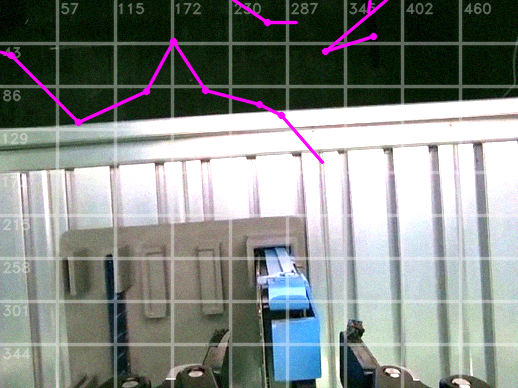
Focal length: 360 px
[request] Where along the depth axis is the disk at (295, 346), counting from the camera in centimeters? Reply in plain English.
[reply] Estimated at 15.3 cm.
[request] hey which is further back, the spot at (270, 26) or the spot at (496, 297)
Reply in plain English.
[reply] The spot at (270, 26) is further.
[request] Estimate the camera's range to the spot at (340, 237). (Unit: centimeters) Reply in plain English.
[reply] Approximately 31.0 cm.
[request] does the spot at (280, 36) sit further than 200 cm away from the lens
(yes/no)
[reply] No
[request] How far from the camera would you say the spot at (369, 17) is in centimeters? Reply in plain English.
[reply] 105.7 cm.
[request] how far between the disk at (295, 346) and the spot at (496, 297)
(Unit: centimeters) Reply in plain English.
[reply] About 24.9 cm, straight-line.
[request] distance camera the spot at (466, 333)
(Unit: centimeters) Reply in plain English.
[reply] Estimated at 31.0 cm.
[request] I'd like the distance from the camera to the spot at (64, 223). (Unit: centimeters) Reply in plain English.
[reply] Close to 30.8 cm.
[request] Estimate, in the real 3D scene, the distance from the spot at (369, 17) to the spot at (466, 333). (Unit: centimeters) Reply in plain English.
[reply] It's about 100.0 cm.
